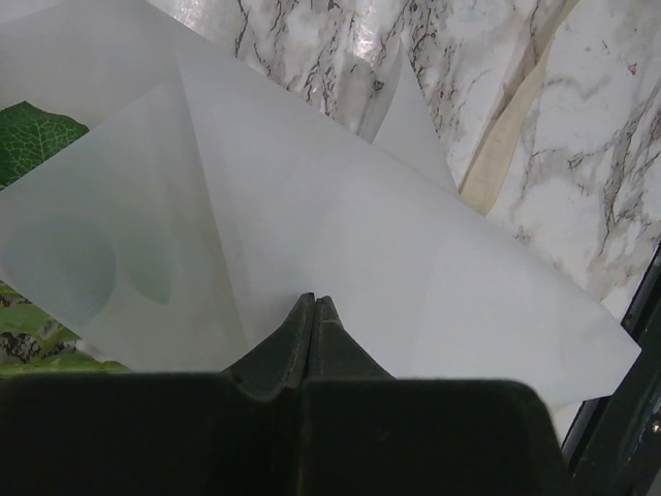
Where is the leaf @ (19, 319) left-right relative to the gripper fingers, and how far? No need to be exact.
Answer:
Left: 117 mm.
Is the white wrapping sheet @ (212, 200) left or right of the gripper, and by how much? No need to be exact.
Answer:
Left: 41 mm.
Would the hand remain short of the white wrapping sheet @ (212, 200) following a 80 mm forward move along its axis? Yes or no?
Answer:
No.
